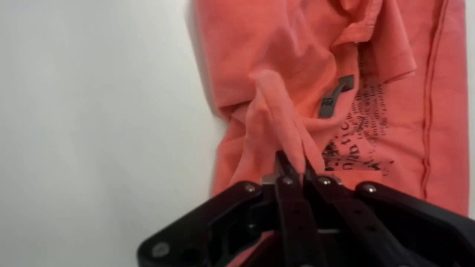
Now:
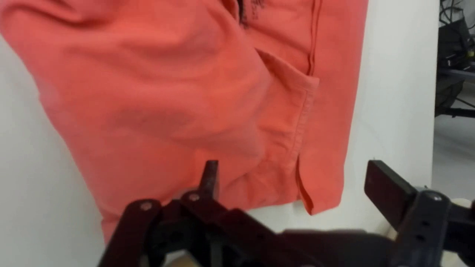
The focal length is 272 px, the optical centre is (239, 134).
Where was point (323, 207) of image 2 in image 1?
out of view
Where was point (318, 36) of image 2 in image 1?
[431, 146]
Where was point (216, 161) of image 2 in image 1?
on the gripper
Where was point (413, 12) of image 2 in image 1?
out of view
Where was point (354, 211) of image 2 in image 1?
out of view
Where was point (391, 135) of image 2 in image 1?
out of view
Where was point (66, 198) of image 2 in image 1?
out of view
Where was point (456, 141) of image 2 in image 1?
out of view
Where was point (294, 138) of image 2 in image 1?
hidden
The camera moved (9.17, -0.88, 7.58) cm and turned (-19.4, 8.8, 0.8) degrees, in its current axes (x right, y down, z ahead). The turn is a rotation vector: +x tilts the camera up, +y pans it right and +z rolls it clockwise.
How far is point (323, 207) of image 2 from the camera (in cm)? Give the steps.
In image 1: out of view, so can't triangulate
Depth by eye ≈ 28.7 cm
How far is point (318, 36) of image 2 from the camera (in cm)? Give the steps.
In image 1: (431, 146)
Lens distortion: small
Without the rotation = (431, 146) rotated by (19.4, -8.8, -0.8) degrees = (380, 52)
Disparity in x = 380 - 318 = 62 px
Pixels from centre = 380 - 239 = 141 px
Depth = (focal length × move right - pixels from centre × move ahead) / disparity = (272 × 9.17 - 141 × 7.58) / 62 = (2494.24 - 1068.78) / 62 = 1425.46 / 62 = 23.0 cm
